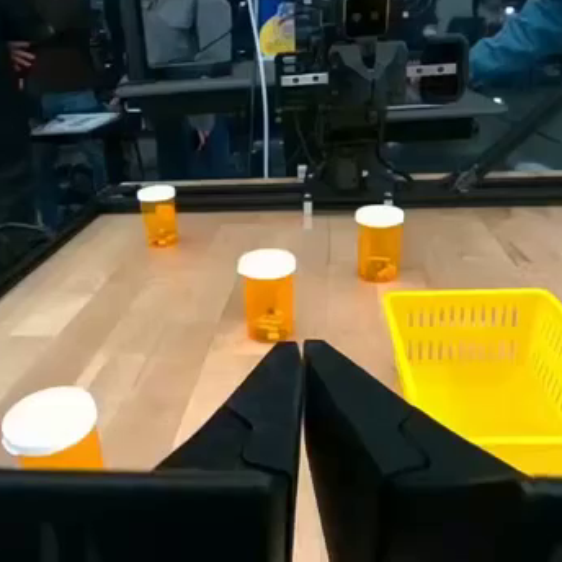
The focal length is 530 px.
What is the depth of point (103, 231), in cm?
68.5
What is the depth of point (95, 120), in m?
2.115
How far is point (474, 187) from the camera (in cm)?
70.4
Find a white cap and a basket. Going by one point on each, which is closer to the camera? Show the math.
White cap: pixel (49, 420), depth ≈ 25.2 cm
Basket: pixel (507, 371), depth ≈ 35.9 cm
Depths: 25.2 < 35.9
Answer: white cap
